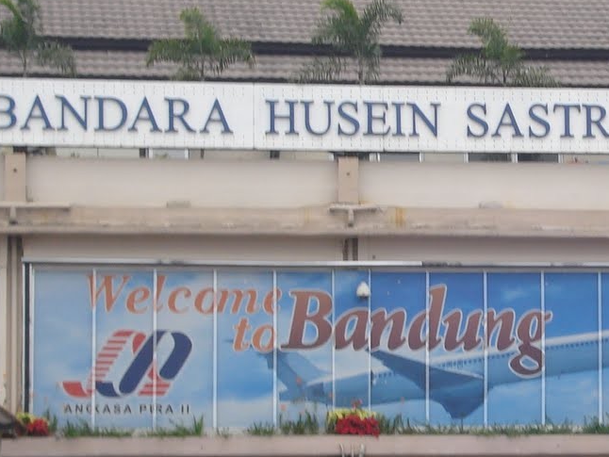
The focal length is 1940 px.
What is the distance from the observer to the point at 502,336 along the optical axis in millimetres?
37245

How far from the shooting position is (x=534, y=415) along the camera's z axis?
37098 millimetres

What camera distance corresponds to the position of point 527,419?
3708cm

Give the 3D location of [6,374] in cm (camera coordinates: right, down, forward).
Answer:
(-551, 271, 3652)

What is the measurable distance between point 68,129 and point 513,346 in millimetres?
9499

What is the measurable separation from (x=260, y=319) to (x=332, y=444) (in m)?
2.89

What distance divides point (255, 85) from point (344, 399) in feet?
20.9

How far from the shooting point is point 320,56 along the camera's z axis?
4796 centimetres

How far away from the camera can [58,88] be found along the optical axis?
37788 mm

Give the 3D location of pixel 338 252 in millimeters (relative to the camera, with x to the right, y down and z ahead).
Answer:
(668, 476, 37766)

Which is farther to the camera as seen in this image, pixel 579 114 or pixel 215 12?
pixel 215 12

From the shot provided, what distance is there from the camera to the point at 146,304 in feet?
121

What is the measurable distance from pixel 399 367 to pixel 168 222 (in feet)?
17.0

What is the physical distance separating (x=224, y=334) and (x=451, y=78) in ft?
34.4

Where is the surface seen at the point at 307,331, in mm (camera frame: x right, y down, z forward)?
(63, 1957, 37035)

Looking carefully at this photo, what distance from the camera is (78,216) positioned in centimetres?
3704

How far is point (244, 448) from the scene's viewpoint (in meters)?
35.7

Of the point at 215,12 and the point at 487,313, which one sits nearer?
the point at 487,313

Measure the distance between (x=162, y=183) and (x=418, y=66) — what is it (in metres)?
12.6

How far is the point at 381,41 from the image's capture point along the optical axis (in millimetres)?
49246

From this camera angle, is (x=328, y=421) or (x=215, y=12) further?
(x=215, y=12)
